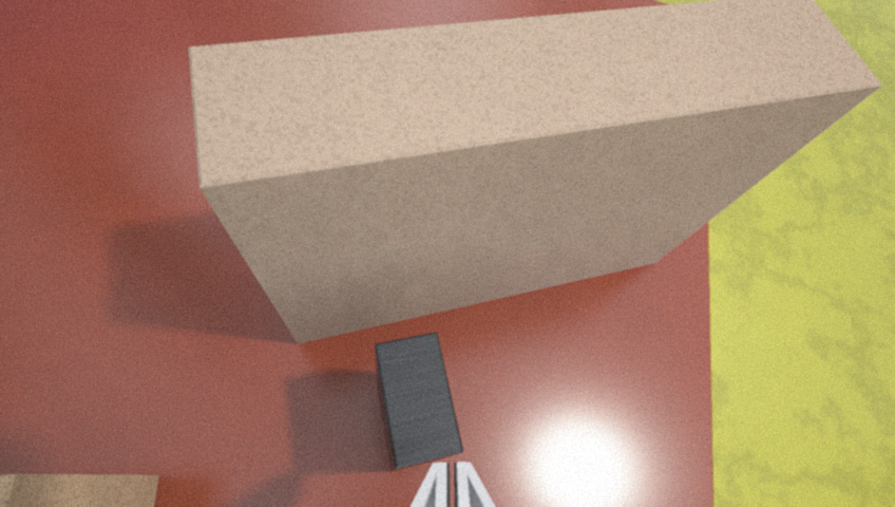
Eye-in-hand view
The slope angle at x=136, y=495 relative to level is 90°.
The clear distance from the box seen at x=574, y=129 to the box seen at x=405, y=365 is 3 centimeters.
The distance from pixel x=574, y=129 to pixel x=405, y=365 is 9 centimeters.
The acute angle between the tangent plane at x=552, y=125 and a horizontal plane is 1°.
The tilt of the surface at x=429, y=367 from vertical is 90°.
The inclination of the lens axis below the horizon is 64°.
